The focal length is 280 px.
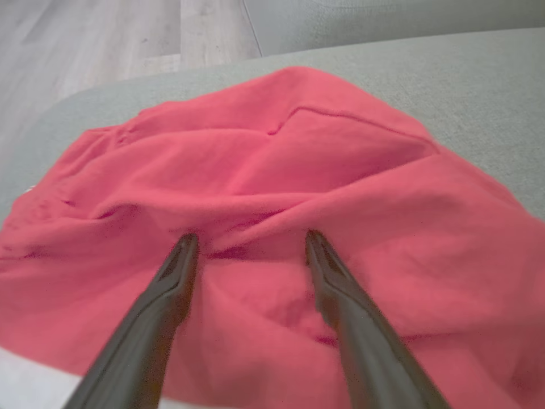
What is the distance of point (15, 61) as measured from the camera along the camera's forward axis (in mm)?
1001

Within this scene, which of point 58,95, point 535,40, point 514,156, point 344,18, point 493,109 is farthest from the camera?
point 58,95

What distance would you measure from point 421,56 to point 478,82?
59 mm

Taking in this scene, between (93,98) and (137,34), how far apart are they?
1046 millimetres

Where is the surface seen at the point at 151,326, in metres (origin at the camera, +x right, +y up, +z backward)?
(-0.029, -0.030, -0.064)

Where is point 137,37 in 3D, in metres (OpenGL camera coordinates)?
(-0.532, 0.659, -1.065)

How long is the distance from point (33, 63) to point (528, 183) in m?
1.44

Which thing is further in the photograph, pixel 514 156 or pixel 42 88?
pixel 42 88

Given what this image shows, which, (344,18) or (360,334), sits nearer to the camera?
(360,334)

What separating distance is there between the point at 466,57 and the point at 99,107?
359 millimetres

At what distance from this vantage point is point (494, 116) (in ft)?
0.73

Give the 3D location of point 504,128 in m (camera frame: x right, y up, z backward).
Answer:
(0.172, 0.057, -0.215)

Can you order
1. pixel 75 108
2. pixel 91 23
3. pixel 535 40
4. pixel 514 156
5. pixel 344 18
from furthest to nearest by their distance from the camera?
pixel 91 23, pixel 344 18, pixel 535 40, pixel 75 108, pixel 514 156

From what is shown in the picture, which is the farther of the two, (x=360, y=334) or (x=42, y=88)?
(x=42, y=88)

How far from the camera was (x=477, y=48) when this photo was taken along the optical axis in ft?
0.95

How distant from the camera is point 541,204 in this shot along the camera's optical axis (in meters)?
0.18

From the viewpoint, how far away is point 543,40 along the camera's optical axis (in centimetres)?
30.1

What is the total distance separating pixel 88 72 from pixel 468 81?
44.45 inches

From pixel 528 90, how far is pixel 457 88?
59 mm

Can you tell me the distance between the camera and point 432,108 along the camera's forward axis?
229 millimetres

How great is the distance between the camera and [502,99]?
9.26 inches

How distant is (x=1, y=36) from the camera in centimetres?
112.4

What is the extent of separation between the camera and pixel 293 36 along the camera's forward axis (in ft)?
1.73
